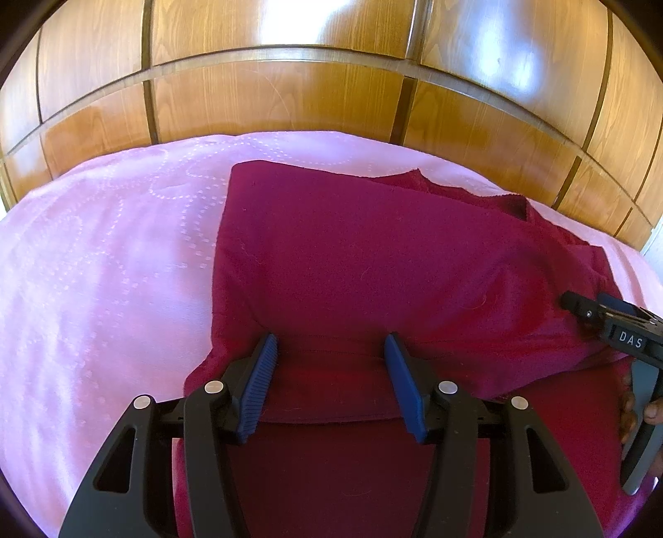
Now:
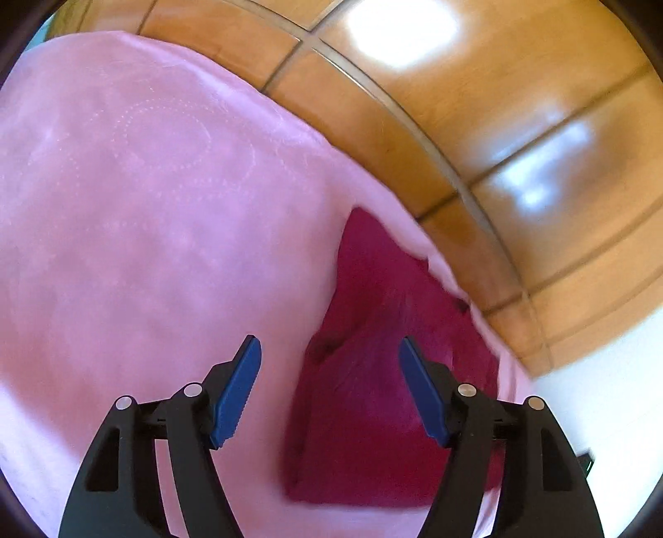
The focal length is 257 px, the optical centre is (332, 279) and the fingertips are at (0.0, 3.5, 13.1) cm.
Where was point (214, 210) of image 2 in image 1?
[76, 290]
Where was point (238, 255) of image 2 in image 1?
[92, 326]
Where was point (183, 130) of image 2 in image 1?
[62, 235]
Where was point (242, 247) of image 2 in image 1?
[96, 314]
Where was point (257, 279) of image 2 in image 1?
[112, 343]
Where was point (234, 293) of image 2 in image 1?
[89, 371]
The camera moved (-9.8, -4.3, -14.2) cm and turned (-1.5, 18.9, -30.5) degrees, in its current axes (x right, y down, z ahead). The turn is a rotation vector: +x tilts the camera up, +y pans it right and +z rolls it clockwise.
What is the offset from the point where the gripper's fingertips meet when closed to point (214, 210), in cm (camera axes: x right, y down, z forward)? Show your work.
Same point in image 1: (76, 290)
Lens distortion: too large to triangulate
Depth ≈ 19.4 cm
Right of the camera ≈ -9.9 cm
Down from the camera ≈ -5.8 cm
Offset = (right, down, depth) - fingertips = (-9.9, -5.8, 19.4) - (0.0, 3.5, 13.1) = (-9.9, -9.3, 6.3) cm
Would closing now pinch that exact spot? no
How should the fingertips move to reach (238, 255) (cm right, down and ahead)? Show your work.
Same point in image 1: (92, 326)
Lens distortion: too large to triangulate
Depth ≈ 19.4 cm
Right of the camera ≈ -7.5 cm
Down from the camera ≈ -2.0 cm
Offset = (right, down, depth) - fingertips = (-7.5, -2.0, 19.4) - (0.0, 3.5, 13.1) = (-7.5, -5.5, 6.3) cm
Would closing now pinch that exact spot? no
